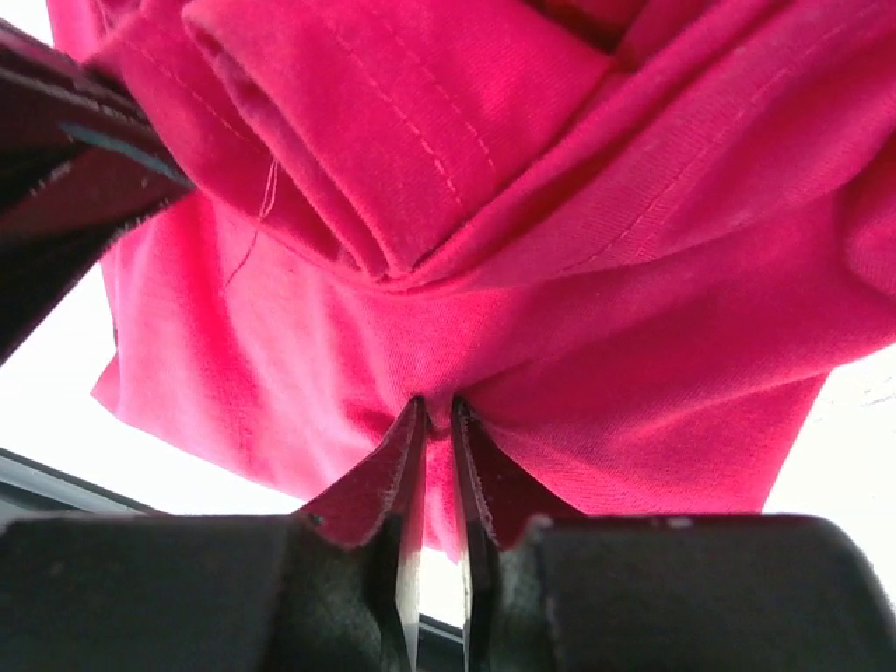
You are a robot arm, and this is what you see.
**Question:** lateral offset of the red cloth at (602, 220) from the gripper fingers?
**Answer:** About 2.8 cm right.

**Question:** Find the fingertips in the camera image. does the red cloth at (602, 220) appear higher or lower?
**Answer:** In the camera image, the red cloth at (602, 220) appears higher than the fingertips.

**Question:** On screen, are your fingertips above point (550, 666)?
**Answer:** Yes.

